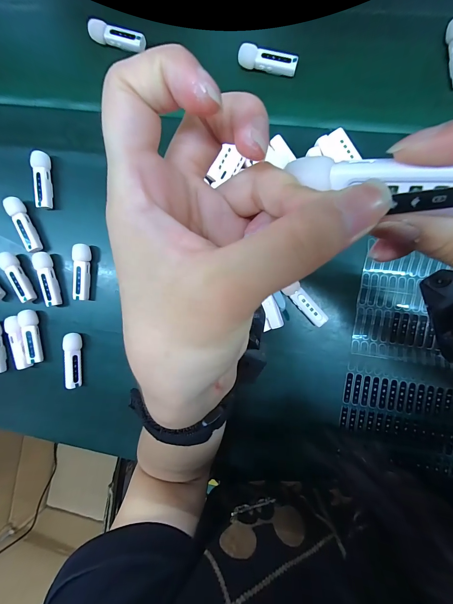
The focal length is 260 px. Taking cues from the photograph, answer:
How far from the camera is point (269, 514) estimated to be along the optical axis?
191mm

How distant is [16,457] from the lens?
1.939ft

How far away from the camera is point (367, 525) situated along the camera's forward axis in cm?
16.0

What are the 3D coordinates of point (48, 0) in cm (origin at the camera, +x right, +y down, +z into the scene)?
(-52.5, -88.9, 77.0)

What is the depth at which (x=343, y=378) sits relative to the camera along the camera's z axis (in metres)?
0.28

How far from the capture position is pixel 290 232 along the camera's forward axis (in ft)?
0.21

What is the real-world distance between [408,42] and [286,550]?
46.4 cm

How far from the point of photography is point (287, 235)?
0.07m

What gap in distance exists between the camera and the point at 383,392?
0.917 ft

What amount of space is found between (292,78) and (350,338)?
29.4 cm

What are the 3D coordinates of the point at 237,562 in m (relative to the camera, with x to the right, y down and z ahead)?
(0.007, 0.159, 0.160)

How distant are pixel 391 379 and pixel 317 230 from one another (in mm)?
279

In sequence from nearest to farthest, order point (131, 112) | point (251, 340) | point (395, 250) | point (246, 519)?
point (131, 112)
point (395, 250)
point (251, 340)
point (246, 519)

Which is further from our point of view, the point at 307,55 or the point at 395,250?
the point at 307,55

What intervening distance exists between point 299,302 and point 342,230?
21.0 cm

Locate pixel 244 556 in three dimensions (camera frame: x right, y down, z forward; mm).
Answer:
(11, 158, 162)

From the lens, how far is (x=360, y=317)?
27.9cm

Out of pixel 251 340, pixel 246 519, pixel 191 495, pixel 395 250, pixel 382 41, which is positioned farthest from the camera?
pixel 382 41

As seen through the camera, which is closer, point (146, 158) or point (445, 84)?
point (146, 158)

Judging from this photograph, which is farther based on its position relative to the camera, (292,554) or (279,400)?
(279,400)

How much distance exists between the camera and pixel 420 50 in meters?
0.27

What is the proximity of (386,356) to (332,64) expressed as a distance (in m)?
0.32

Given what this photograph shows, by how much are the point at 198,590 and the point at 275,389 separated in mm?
174
